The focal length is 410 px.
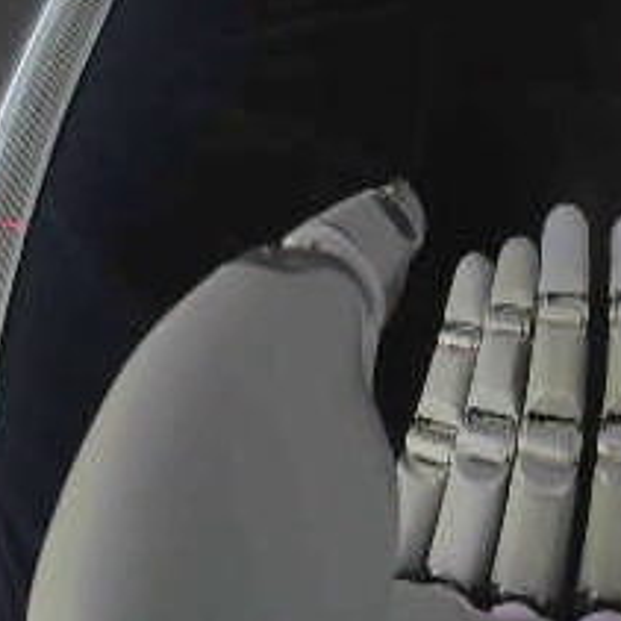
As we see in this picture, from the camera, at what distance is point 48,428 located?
83.6cm

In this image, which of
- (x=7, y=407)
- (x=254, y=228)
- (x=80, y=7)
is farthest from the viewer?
(x=80, y=7)

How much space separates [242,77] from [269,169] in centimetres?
24.4

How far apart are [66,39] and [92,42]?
0.346 ft

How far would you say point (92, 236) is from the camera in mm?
926

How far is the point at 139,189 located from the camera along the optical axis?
2.925 feet

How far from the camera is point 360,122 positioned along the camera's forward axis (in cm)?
68.2

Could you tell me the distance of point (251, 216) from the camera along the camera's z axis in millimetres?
729

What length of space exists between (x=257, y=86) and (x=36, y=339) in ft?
2.52

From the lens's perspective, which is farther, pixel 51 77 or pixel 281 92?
pixel 51 77

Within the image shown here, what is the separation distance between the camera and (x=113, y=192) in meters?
0.94

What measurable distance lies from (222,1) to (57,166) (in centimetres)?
66.1

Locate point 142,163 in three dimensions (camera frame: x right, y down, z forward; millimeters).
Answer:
(-413, -291, 917)

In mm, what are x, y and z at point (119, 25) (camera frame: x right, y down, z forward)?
(-705, -832, 1239)

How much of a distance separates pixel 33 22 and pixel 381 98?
1395 mm

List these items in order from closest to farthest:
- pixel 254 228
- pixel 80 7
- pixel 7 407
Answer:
pixel 254 228 < pixel 7 407 < pixel 80 7

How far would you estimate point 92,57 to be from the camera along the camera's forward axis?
4.127 feet

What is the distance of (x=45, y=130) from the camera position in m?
1.18

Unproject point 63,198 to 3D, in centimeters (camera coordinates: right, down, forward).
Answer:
(-73.3, -27.1, 104.9)

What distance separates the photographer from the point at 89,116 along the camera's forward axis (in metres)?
1.12

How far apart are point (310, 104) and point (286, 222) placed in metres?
0.21

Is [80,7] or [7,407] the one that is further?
[80,7]
